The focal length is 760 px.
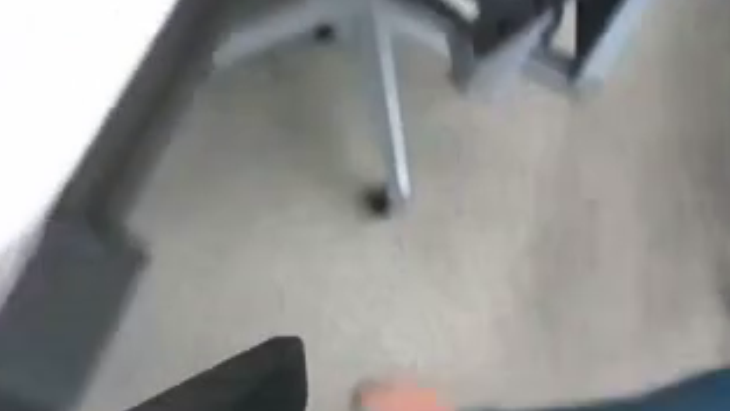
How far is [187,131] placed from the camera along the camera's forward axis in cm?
121.1

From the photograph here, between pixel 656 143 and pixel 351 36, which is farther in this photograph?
pixel 656 143

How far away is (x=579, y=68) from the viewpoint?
3.342ft

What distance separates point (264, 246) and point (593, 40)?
0.583 metres

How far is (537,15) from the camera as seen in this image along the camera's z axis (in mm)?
584

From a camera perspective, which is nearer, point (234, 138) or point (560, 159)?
point (234, 138)

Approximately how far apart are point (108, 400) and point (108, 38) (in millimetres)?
848

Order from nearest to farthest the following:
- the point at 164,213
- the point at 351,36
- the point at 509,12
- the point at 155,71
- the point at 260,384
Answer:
the point at 260,384, the point at 155,71, the point at 509,12, the point at 164,213, the point at 351,36

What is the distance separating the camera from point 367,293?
50.37 inches

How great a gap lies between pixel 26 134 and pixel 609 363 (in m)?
1.478

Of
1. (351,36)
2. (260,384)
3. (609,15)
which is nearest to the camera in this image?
(260,384)

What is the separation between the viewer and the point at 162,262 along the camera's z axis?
1.122 meters

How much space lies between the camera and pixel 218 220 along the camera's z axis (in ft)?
3.895

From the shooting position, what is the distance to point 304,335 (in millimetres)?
1193

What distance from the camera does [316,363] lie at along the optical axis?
1186 mm

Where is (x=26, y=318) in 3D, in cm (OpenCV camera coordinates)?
(-7.2, 2.5, 17.7)

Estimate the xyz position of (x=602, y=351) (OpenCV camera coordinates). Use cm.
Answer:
(50.6, 31.0, 154.0)

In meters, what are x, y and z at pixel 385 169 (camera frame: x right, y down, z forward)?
(0.042, -0.062, 1.324)

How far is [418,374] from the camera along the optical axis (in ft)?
4.190

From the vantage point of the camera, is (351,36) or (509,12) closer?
(509,12)

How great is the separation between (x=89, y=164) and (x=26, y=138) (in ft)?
0.059

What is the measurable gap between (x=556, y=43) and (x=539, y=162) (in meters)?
0.609

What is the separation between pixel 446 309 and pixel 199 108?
534mm
